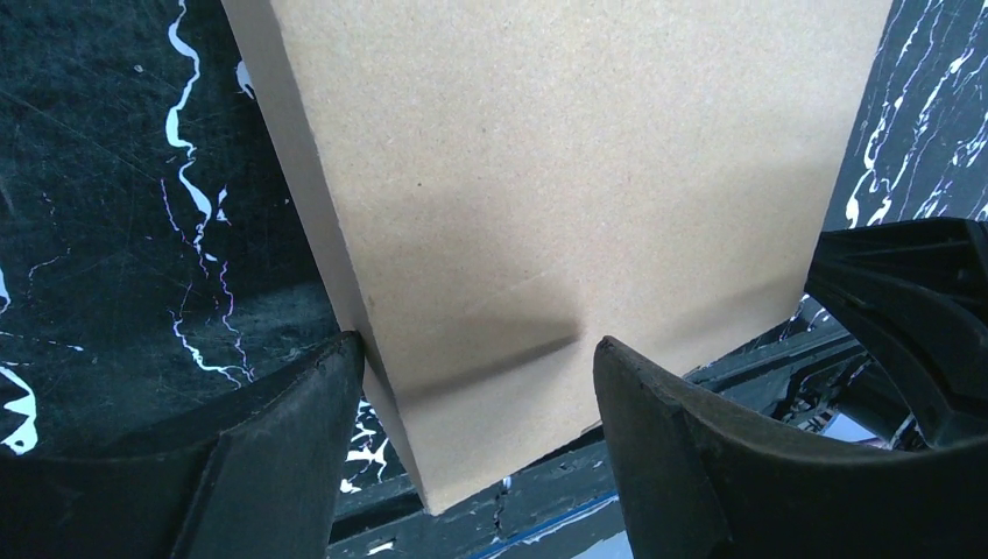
In the approach direction, what's the distance between the fingertips and the cardboard at <560, 162>?
1: 0.5 in
2: 0.9 in
-> 2
how much left or right till im lined up with the cardboard at <560, 162>
1: right: 0.9 in
2: left: 0.9 in
-> 1
